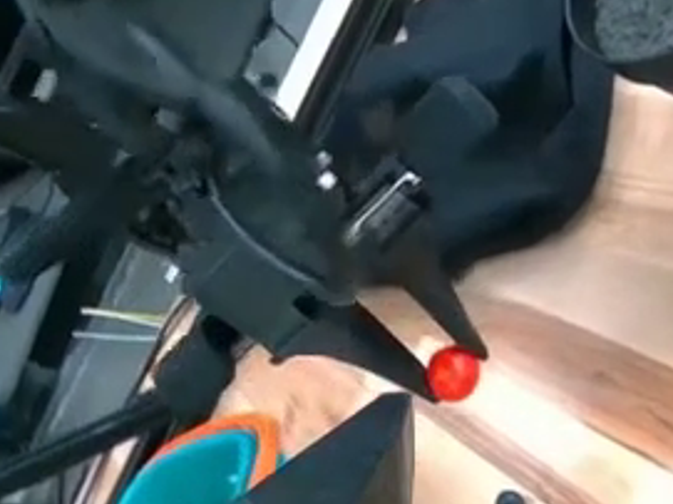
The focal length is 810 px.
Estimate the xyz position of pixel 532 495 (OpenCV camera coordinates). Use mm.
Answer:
(99, 124, 394)

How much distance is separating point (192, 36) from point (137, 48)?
0.060ft

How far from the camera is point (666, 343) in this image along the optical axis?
0.36m

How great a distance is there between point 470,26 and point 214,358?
352 mm

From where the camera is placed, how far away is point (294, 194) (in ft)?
1.11

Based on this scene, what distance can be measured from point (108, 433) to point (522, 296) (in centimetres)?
38.1

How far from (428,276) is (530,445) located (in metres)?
0.11

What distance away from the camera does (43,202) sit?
45.44 inches

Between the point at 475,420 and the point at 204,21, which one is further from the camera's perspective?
the point at 475,420

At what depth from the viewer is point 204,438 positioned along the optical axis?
0.51 metres

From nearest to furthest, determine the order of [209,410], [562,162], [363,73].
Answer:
[562,162] → [363,73] → [209,410]

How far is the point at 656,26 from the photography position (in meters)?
0.33

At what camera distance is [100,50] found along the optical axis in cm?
28.9

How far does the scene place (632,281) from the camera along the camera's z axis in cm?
39.3

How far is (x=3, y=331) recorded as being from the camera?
114.3 centimetres

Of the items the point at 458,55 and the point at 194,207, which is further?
the point at 458,55

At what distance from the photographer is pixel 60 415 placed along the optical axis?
379.6cm

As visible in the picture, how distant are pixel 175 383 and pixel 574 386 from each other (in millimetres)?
393

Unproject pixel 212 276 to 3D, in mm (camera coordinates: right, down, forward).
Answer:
(-50, 11, 357)

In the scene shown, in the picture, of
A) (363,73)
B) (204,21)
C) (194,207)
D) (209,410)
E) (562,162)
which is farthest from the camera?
(209,410)

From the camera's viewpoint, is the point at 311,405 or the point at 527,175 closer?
the point at 527,175

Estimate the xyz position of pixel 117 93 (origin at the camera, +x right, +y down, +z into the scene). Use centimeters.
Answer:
(-7.3, -5.4, 29.9)

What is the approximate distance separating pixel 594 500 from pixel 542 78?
0.806 ft
